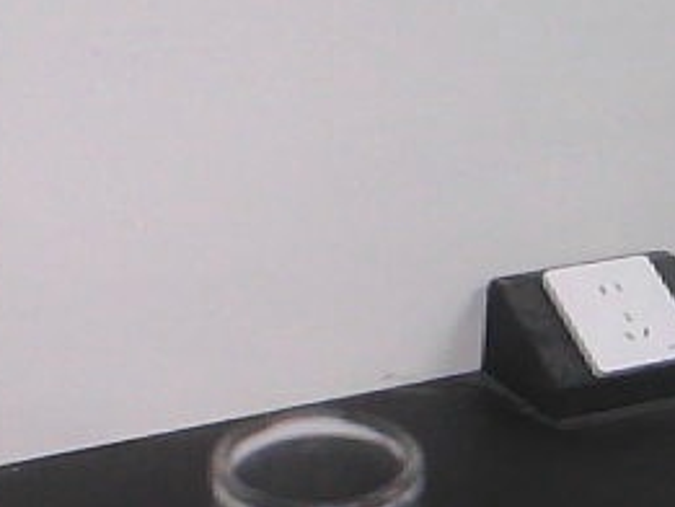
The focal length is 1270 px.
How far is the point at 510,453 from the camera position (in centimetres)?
77.6

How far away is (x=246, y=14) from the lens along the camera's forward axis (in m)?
0.737

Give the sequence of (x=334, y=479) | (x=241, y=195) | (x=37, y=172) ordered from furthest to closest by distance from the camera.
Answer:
(x=241, y=195) > (x=37, y=172) > (x=334, y=479)

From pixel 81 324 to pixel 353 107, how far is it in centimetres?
21.0

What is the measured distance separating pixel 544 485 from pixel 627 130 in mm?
271

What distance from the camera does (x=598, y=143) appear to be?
2.875 ft

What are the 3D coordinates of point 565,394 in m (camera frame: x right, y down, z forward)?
(0.145, 0.090, 0.816)

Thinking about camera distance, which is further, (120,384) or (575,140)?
(575,140)

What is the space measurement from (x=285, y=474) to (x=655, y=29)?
0.815 meters

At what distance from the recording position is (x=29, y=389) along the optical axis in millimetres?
747

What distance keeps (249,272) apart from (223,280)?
18 millimetres

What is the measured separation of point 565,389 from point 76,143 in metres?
0.341

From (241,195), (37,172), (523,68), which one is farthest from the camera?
(523,68)

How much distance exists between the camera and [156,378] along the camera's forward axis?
78.2cm

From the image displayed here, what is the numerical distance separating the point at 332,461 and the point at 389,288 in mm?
740

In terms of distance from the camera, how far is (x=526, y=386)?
2.760 ft

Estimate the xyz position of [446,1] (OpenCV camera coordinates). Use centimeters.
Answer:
(6.6, -15.3, 79.1)

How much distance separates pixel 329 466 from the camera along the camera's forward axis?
9.9cm

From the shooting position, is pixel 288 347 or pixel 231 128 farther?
pixel 288 347

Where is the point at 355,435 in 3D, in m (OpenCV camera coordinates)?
(0.001, 0.014, 0.099)

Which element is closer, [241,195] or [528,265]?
[241,195]

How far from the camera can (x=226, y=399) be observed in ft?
2.656

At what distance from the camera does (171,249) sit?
760mm
